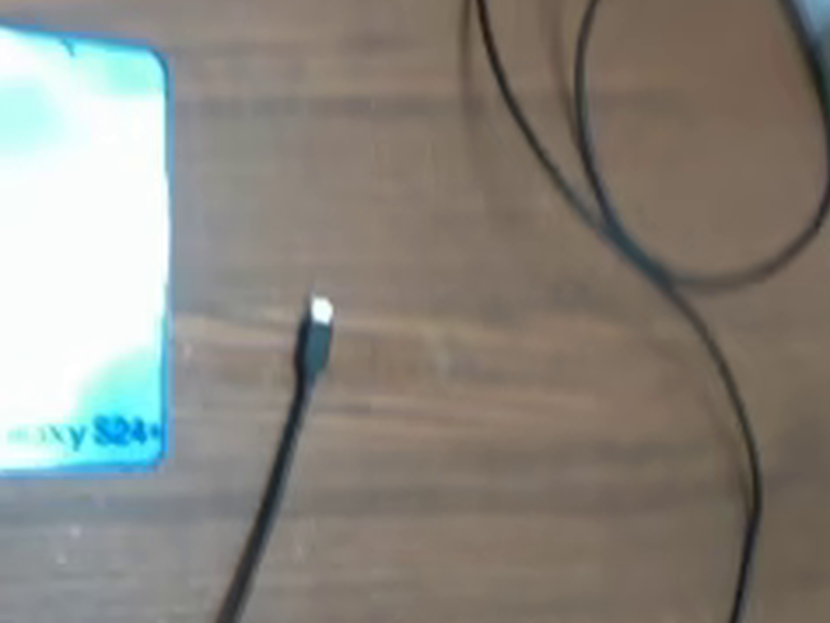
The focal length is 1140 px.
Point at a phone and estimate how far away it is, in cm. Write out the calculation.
Position in the image: (64, 92)
Endpoints: (58, 472), (66, 35)
Size in the image = sqrt((66 - 58)**2 + (472 - 35)**2) = 437 px
Physical size ~ 15.8 cm
Depth = focal length * physical size / size in the image = 1140 * 15.8 / 437 = 41.2 cm
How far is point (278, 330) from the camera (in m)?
0.453
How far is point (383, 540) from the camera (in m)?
0.467
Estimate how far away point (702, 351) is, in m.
0.560
